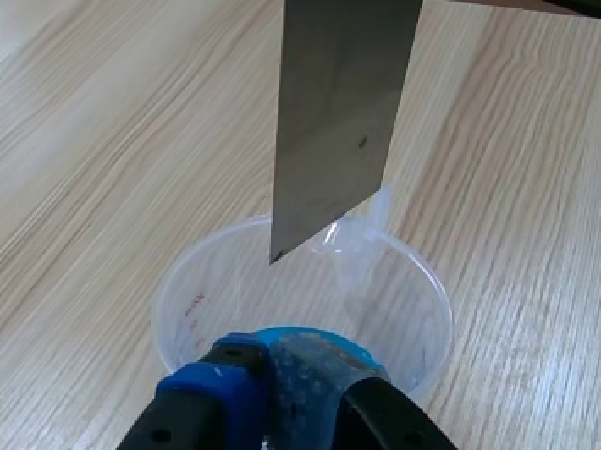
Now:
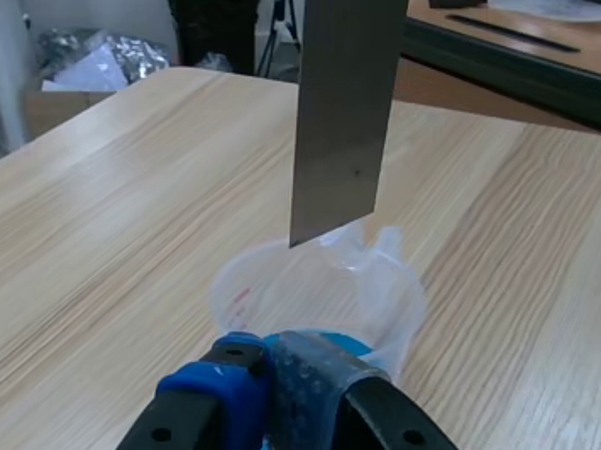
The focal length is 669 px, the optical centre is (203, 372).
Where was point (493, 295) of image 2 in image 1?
[490, 240]
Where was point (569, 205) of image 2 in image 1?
[558, 112]
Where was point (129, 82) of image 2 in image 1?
out of view
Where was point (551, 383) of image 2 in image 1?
[576, 355]
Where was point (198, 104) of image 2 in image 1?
[99, 7]
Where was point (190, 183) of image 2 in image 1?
[101, 117]
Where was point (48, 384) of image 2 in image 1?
out of view
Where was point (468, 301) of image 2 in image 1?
[461, 252]
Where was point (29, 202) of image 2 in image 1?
out of view
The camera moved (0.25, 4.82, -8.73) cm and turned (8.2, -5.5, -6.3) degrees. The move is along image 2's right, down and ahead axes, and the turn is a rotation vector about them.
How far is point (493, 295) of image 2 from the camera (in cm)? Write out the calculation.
In image 1: (490, 240)
Lens distortion: small
With the camera's turn undone = (490, 240) rotated by (-8.2, 5.5, 6.3) degrees = (573, 370)
Disparity in x = 573 − 493 = 80 px
Pixels from centre = 573 − 203 = 370 px
Depth = (focal length × move right − pixels from centre × move ahead) ÷ disparity = (669 × 0.25 − 370 × (-8.73)) ÷ 80 = (167.25 − (-3230.1)) ÷ 80 = 3397.35 ÷ 80 = 42.5 cm
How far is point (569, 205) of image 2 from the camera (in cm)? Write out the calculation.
In image 1: (558, 112)
Lens distortion: small
With the camera's turn undone = (558, 112) rotated by (-8.2, 5.5, 6.3) degrees = (650, 249)
Disparity in x = 650 − 569 = 81 px
Pixels from centre = 650 − 203 = 447 px
Depth = (focal length × move right − pixels from centre × move ahead) ÷ disparity = (669 × 0.25 − 447 × (-8.73)) ÷ 81 = (167.25 − (-3902.31)) ÷ 81 = 4069.56 ÷ 81 = 50.2 cm
